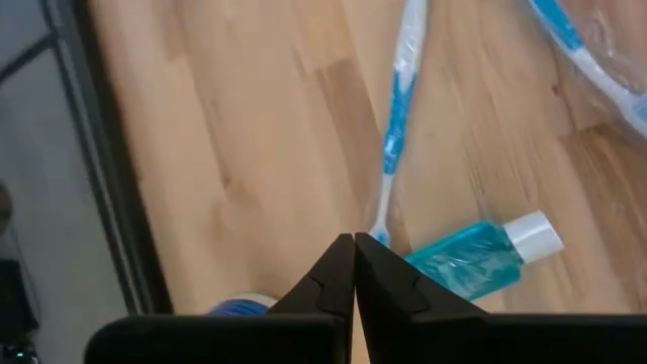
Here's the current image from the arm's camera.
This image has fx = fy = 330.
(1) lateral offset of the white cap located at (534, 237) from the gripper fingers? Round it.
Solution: right by 10 centimetres
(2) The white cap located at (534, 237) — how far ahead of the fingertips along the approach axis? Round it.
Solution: 5 centimetres
